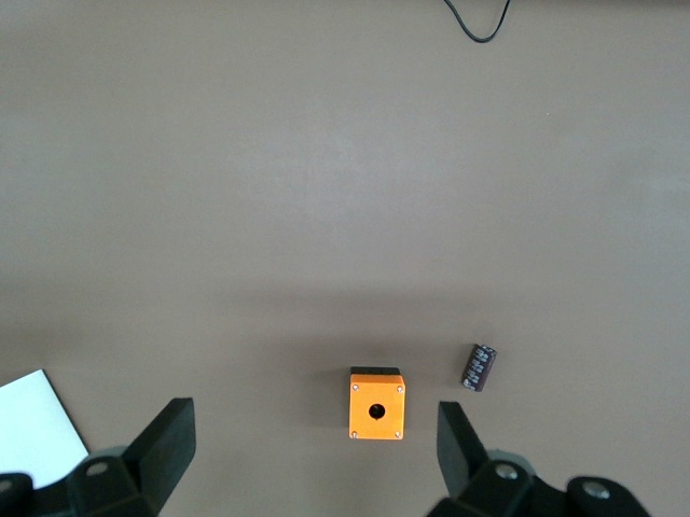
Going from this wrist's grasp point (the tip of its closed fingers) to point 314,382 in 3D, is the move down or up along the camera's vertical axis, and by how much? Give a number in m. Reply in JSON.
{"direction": "down", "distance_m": 0.121}

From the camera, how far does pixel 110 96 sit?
1.883 ft

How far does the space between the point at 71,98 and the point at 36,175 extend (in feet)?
0.393

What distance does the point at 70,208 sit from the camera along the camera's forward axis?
59.0 centimetres

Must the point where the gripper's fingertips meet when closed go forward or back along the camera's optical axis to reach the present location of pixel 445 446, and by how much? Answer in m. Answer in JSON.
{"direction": "back", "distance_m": 0.026}

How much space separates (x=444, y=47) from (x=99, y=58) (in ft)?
1.555

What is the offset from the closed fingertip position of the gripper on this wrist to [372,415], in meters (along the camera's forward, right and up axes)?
(0.392, 0.044, -0.147)

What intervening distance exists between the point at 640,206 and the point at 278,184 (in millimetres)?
511

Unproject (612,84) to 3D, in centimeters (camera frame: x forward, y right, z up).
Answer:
(56.8, 36.4, 24.2)

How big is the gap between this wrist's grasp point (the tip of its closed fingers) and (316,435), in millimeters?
501

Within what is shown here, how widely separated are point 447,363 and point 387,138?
334 millimetres

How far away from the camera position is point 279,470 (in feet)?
2.058

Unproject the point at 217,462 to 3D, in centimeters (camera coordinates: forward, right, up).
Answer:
(62.7, -19.8, -30.7)

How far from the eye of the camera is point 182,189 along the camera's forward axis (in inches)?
23.06

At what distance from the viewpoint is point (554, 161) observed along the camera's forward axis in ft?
1.897

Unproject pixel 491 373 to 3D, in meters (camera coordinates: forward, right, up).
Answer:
(0.609, 0.210, -0.166)

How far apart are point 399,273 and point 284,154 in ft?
0.761

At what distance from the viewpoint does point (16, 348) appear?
24.10 inches

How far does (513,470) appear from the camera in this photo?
0.104m

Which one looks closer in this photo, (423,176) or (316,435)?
(423,176)

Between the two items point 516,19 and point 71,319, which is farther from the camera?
point 71,319

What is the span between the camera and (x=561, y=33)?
1.842 feet

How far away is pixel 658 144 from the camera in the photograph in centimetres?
57.5

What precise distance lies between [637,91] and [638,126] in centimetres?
4.8
